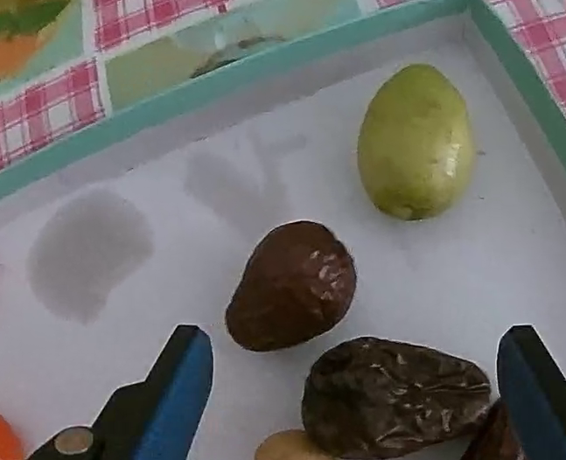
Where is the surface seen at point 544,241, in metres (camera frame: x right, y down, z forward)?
(0.091, 0.005, 0.173)

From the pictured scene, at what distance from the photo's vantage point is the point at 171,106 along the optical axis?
192mm

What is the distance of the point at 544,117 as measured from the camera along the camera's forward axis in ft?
0.544

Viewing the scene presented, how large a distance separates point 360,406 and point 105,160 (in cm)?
13.8

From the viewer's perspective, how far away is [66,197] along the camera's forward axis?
20.9cm

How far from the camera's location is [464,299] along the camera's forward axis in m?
0.173

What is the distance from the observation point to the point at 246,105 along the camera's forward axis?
20.5cm

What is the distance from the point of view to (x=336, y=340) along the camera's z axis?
0.177 meters

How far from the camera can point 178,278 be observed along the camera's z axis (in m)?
0.194

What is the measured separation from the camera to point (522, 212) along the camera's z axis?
17.8cm

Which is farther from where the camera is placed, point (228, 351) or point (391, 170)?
point (228, 351)

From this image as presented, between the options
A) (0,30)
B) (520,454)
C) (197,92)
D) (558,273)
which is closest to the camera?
(520,454)

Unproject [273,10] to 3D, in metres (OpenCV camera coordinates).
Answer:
(-0.006, -0.093, 0.217)

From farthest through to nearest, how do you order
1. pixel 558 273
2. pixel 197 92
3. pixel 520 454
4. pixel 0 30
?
pixel 0 30, pixel 197 92, pixel 558 273, pixel 520 454

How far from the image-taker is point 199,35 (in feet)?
0.722

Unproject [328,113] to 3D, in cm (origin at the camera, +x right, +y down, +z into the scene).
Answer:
(1.7, -4.4, 20.0)

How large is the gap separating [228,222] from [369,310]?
6.0 centimetres

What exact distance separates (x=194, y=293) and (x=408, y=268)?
0.248ft

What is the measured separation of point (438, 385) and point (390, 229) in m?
0.059

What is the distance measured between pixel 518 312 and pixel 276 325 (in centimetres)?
8.1

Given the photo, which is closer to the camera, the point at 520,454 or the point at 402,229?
the point at 520,454

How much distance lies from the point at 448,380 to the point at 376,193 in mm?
62
